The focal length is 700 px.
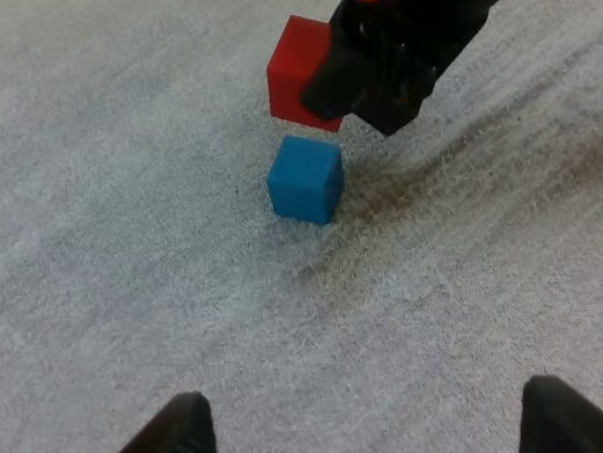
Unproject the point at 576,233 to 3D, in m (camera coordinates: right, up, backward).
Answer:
(0.178, -0.004, -0.450)

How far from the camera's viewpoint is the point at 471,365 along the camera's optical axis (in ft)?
1.34

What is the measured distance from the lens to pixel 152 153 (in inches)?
20.77

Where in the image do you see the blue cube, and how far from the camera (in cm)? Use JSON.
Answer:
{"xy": [306, 177], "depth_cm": 44.2}

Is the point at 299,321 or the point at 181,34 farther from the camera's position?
the point at 181,34

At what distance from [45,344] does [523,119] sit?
1.177 ft

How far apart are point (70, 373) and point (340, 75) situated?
245 millimetres

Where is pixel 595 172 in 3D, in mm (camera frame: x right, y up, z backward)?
(200, 37, -476)

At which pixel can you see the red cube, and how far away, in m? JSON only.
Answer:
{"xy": [294, 64], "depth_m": 0.364}

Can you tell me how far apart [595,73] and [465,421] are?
29.1cm

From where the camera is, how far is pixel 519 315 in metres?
0.42

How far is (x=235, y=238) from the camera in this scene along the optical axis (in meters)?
0.48

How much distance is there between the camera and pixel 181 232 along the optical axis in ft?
1.59

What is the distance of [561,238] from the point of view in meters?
0.45

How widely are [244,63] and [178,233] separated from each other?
166 millimetres

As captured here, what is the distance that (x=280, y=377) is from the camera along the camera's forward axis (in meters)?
0.42

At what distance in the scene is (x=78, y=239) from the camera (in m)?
0.49

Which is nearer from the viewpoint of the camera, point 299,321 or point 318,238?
point 299,321
